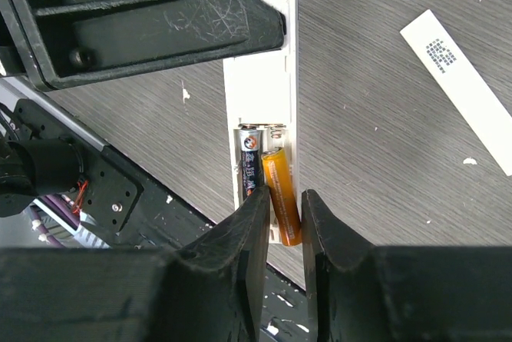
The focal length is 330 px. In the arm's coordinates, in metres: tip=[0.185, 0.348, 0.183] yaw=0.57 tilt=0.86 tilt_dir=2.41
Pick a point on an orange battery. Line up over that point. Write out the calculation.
Orange battery: at (279, 191)
Spot straight below the gripper: (284, 196)
Error right in the image ~ 0.001 m
Error up in the image ~ 0.003 m
Image right, in the arm's axes = (cos(yaw), sin(yaw)) = (cos(0.57), sin(0.57)) = (0.842, 0.540)
Image up, in the arm's axes = (-sin(yaw), cos(yaw)) = (-0.540, 0.842)
Move = error right * image right + error up * image up = 0.001 * (0.842, 0.540) + 0.003 * (-0.540, 0.842) = (-0.001, 0.003) m
New position = tip + move = (0.185, 0.348) + (-0.001, 0.003) = (0.184, 0.351) m
Distance to move = sqrt((-0.001)**2 + 0.003**2) = 0.003 m
Lined up already (within 0.02 m)? 0.003 < 0.02, so yes
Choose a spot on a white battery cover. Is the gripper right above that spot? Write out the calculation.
White battery cover: at (470, 91)
Spot straight below the gripper: (284, 196)
Error right in the image ~ 0.107 m
Error up in the image ~ 0.065 m
Image right, in the arm's axes = (cos(yaw), sin(yaw)) = (cos(0.57), sin(0.57)) = (0.842, 0.540)
Image up, in the arm's axes = (-sin(yaw), cos(yaw)) = (-0.540, 0.842)
Move = error right * image right + error up * image up = 0.107 * (0.842, 0.540) + 0.065 * (-0.540, 0.842) = (0.055, 0.113) m
New position = tip + move = (0.185, 0.348) + (0.055, 0.113) = (0.240, 0.461) m
Distance to move = sqrt(0.055**2 + 0.113**2) = 0.126 m
Lined up (within 0.02 m)? 0.126 >= 0.02, so no
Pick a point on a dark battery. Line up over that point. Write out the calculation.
Dark battery: at (249, 166)
Spot straight below the gripper: (284, 196)
Error right in the image ~ -0.012 m
Error up in the image ~ 0.013 m
Image right, in the arm's axes = (cos(yaw), sin(yaw)) = (cos(0.57), sin(0.57)) = (0.842, 0.540)
Image up, in the arm's axes = (-sin(yaw), cos(yaw)) = (-0.540, 0.842)
Move = error right * image right + error up * image up = -0.012 * (0.842, 0.540) + 0.013 * (-0.540, 0.842) = (-0.017, 0.004) m
New position = tip + move = (0.185, 0.348) + (-0.017, 0.004) = (0.168, 0.352) m
Distance to move = sqrt((-0.017)**2 + 0.004**2) = 0.017 m
Lined up already (within 0.02 m)? 0.017 < 0.02, so yes
